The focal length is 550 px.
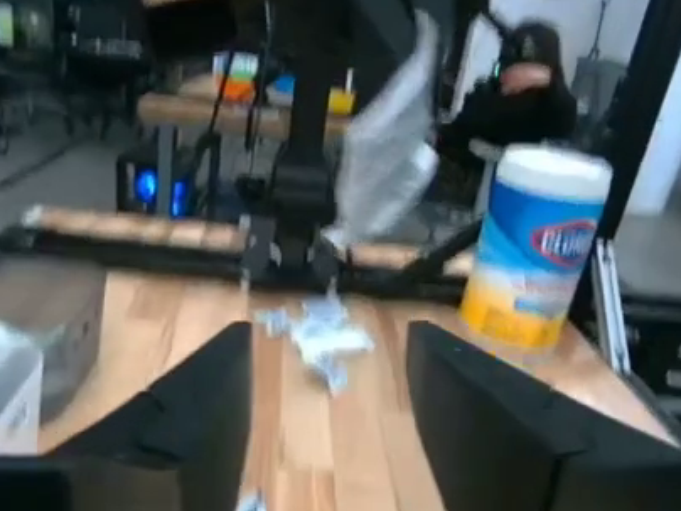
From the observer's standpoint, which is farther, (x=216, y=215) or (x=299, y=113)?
(x=216, y=215)

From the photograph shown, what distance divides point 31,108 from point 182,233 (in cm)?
437.2

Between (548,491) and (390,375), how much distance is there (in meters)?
0.498

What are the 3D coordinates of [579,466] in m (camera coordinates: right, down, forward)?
(0.024, 0.022, 0.059)

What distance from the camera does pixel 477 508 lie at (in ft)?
0.261

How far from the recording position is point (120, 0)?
0.185 m

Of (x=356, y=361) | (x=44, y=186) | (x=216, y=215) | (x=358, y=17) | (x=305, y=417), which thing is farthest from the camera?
(x=44, y=186)

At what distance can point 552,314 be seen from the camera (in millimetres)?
595

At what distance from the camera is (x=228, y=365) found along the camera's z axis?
0.082 m

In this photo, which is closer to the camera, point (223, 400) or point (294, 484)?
point (223, 400)

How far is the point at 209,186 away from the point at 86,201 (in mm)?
1002

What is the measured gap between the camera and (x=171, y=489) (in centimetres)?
5.3

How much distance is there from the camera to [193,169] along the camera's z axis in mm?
2473

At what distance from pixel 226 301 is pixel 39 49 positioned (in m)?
4.135

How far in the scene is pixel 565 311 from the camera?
608 mm

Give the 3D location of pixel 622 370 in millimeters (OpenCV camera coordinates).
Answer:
(306, 125, 628)

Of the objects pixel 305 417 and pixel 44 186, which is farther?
pixel 44 186

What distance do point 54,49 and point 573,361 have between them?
443.1 centimetres

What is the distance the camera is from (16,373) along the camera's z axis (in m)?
0.376

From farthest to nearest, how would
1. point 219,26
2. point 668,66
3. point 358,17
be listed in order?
point 668,66 → point 219,26 → point 358,17

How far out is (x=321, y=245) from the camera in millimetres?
702

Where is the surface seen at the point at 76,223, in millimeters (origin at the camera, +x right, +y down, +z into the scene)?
(-386, -47, 761)

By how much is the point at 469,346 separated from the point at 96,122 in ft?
16.548
